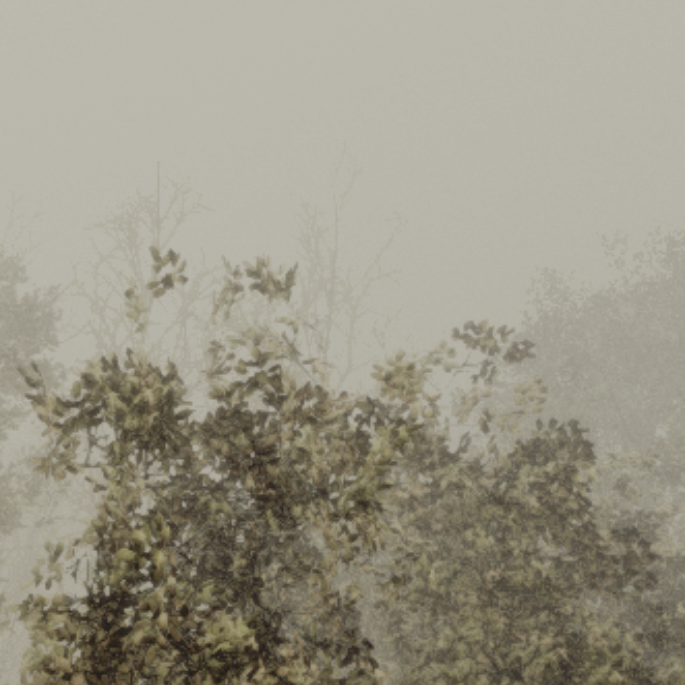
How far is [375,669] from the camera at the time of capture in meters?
5.71

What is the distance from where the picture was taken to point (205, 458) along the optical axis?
5721mm

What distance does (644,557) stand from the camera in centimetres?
778

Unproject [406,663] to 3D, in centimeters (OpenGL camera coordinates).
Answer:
(89, -469, -986)

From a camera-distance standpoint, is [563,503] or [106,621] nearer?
[106,621]

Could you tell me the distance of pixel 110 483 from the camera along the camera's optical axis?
3989 mm

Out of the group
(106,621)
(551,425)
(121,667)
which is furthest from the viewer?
(551,425)

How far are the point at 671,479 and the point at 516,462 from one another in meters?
10.7

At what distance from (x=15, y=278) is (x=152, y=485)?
32.8ft

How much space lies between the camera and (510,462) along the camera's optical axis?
788 centimetres

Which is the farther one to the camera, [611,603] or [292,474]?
[611,603]

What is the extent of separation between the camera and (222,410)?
542 cm

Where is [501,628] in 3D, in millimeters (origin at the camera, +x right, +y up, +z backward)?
(1763, -3242, -7757)

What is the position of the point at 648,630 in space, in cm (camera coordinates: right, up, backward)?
(445, -425, -1031)

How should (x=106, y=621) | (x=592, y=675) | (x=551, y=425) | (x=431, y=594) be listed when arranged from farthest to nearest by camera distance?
(x=431, y=594), (x=551, y=425), (x=592, y=675), (x=106, y=621)

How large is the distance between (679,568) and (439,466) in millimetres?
5378

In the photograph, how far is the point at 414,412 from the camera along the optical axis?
5.02 meters

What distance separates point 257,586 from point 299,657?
603 mm

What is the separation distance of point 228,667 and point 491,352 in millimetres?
5119

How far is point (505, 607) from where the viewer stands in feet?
28.2

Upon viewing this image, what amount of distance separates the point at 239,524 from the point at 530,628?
4.53m

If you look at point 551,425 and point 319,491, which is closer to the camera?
point 319,491

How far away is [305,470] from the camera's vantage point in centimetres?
554
